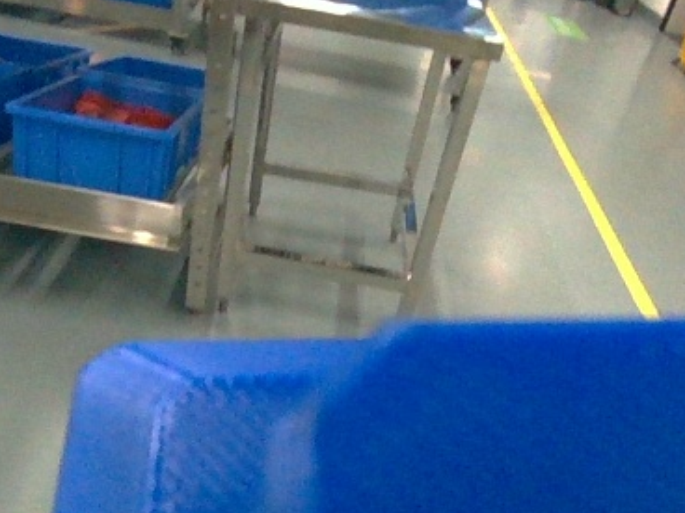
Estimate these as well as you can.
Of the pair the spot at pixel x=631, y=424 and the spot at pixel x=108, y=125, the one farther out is the spot at pixel x=108, y=125.
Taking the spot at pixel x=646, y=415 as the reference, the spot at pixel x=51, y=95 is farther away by 1.72 m.
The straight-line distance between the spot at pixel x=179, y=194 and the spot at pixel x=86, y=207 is 0.21 m.
